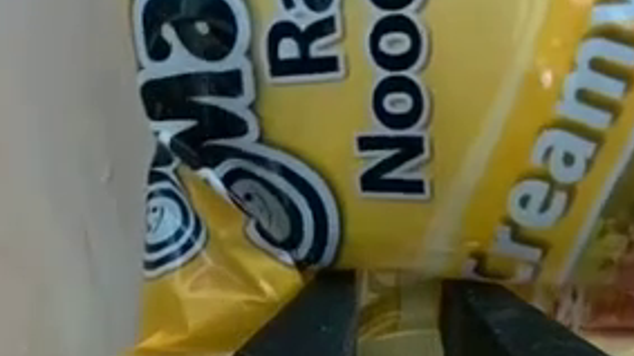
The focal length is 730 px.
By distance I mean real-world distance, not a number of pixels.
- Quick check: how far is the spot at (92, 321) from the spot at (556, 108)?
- 7 cm
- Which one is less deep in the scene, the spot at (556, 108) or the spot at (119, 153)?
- the spot at (556, 108)
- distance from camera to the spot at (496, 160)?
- 8 cm
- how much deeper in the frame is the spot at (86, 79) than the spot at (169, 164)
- 2 cm
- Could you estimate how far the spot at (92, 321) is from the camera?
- 10 cm
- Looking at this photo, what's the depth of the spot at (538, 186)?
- 9 cm
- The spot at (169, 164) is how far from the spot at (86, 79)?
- 3 cm
